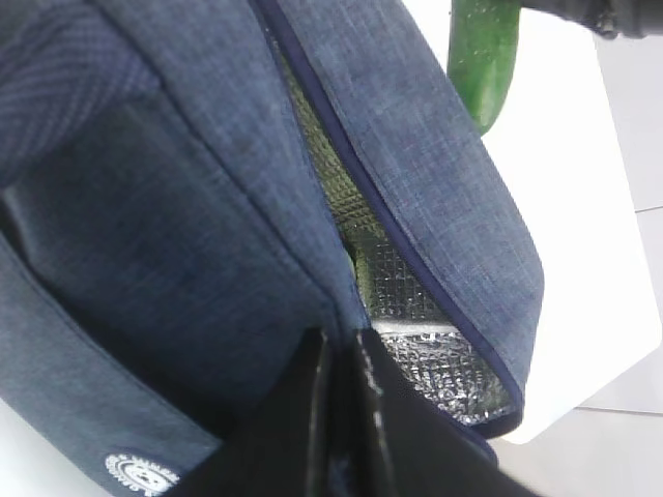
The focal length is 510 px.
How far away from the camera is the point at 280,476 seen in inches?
2.53

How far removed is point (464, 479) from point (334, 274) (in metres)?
0.051

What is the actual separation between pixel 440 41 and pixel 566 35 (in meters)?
0.249

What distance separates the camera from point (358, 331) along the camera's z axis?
0.110 metres

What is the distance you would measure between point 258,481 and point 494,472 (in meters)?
0.030

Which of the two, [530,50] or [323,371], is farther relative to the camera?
[530,50]

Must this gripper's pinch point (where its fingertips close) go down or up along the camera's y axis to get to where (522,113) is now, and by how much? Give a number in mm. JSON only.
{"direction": "up", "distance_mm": 162}

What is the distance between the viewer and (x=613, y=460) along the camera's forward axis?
109.9 centimetres

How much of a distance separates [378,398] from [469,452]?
0.063 ft

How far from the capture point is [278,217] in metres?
0.100

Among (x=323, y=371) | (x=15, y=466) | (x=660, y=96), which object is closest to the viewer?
(x=323, y=371)

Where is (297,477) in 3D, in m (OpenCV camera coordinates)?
(-0.004, 0.031, 0.064)

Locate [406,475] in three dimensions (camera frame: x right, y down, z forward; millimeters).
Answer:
(9, 31, 65)

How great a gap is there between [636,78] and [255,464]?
3.012 ft

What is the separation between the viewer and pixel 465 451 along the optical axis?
71 millimetres

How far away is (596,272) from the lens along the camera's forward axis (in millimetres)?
617

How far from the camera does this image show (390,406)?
3.30 inches

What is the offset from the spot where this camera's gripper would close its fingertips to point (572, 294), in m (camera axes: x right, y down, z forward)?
(0.269, 0.036, 0.460)

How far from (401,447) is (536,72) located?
23.16 inches

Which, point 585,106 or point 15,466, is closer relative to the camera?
point 15,466

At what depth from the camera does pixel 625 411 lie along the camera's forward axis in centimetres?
107.6

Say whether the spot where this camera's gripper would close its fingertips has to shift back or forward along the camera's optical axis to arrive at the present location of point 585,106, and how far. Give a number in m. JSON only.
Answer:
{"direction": "forward", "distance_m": 0.519}

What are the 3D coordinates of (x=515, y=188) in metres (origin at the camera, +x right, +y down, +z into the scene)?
(0.191, -0.044, 0.531)

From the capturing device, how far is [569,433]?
3.841ft

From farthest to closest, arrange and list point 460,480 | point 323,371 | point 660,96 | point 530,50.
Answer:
point 660,96 → point 530,50 → point 323,371 → point 460,480

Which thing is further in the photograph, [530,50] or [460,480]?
[530,50]

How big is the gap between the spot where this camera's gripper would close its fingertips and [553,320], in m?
0.500
